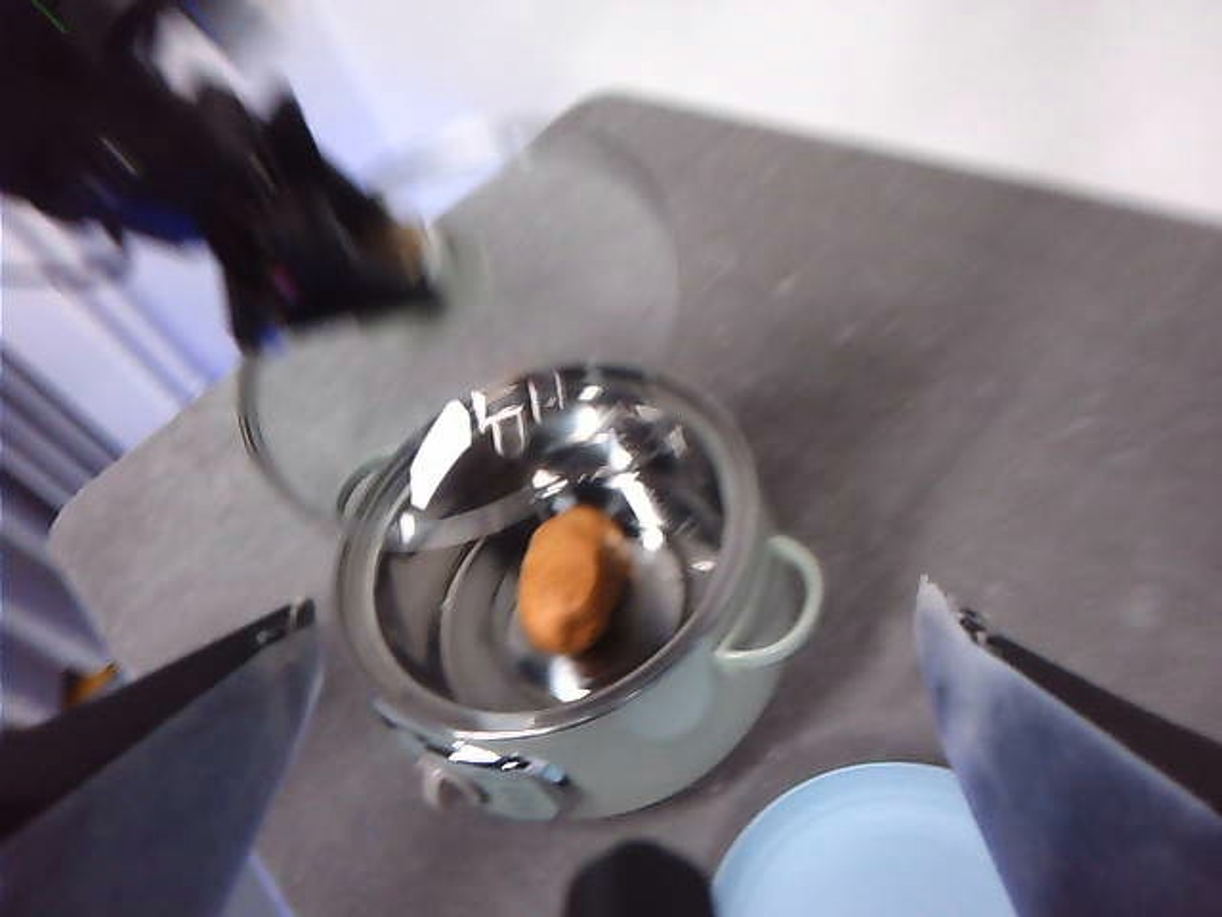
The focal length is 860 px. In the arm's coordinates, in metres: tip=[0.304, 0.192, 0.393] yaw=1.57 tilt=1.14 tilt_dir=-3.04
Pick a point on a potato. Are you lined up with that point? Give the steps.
Potato: pixel (573, 579)
Where the gripper would land if lowered straight down: below the picture
Gap right in the picture ≈ -0.084 m
Gap up in the picture ≈ 0.203 m
Picture right, in the arm's axes = (cos(yaw), sin(yaw)) = (cos(1.57), sin(1.57)) = (0.001, 1.000)
Picture up, in the arm's axes = (-sin(yaw), cos(yaw)) = (-1.000, 0.001)
Move = gap right × picture right + gap up × picture up = -0.084 × (0.001, 1.000) + 0.203 × (-1.000, 0.001) = (-0.203, -0.084) m
Target = tip + move = (0.304, 0.192) + (-0.203, -0.084) = (0.101, 0.108) m
Distance to move = √((-0.203)² + (-0.084)²) = 0.220 m
Lined up (within 0.02 m)? 0.220 ≥ 0.02, so no
